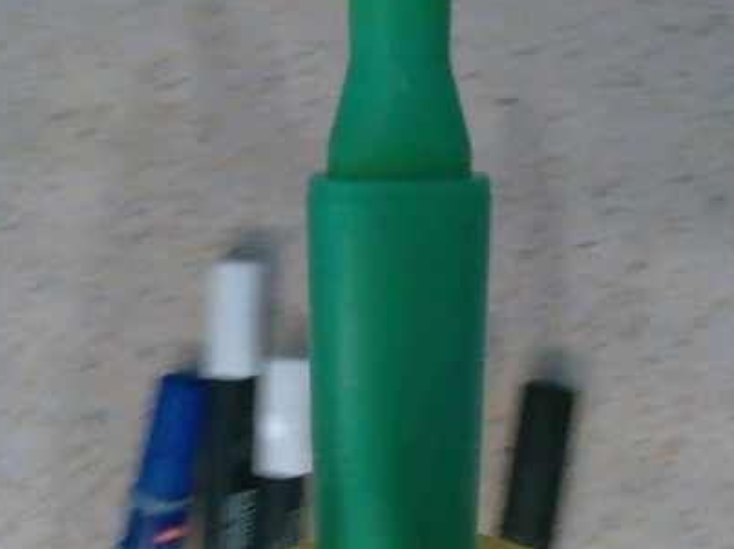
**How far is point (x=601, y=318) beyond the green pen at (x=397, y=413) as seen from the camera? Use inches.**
4.5

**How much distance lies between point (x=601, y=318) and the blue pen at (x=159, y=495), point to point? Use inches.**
5.0

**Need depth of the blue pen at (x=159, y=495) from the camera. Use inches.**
7.7

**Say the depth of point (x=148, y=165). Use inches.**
8.4

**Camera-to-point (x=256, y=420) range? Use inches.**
7.5

